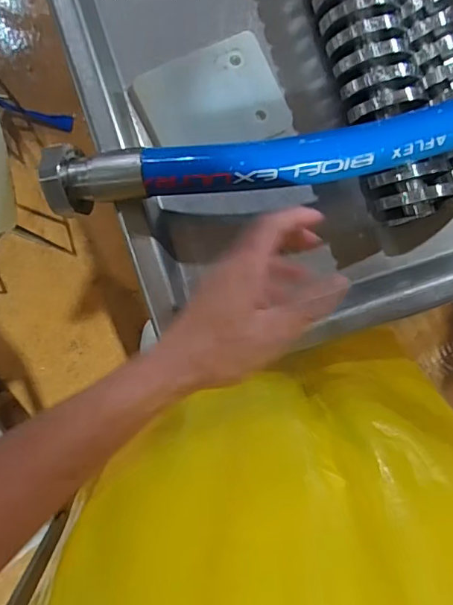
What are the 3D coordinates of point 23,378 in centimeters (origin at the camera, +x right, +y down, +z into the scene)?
(-53.1, 19.8, 130.0)

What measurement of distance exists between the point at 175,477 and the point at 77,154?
315 mm

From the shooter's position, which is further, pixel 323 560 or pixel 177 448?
pixel 177 448

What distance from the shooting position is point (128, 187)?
1.485 ft

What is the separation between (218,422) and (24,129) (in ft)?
3.906

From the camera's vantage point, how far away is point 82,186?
459 millimetres

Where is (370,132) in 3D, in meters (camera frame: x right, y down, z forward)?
(0.125, -0.147, 0.428)

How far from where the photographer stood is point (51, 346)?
1.302 m

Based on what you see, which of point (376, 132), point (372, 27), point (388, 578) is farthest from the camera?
point (372, 27)

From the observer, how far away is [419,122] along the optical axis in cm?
43.4

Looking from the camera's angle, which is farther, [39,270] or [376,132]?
[39,270]

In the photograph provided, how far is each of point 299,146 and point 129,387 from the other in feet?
0.827

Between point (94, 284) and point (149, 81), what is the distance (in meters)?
0.868

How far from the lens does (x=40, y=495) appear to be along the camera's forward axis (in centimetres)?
32.8

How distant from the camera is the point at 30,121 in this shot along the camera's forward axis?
51.49 inches

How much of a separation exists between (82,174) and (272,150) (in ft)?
0.567

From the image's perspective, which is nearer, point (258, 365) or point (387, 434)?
point (258, 365)

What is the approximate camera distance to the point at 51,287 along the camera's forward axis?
4.240 feet

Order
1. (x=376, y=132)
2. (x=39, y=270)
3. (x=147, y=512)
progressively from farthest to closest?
(x=39, y=270) → (x=376, y=132) → (x=147, y=512)

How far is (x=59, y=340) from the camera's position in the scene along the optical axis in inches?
51.52

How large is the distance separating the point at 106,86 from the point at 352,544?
1.523 feet

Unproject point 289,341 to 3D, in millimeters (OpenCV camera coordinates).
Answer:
(45, 28, 352)

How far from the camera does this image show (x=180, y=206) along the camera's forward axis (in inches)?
20.73
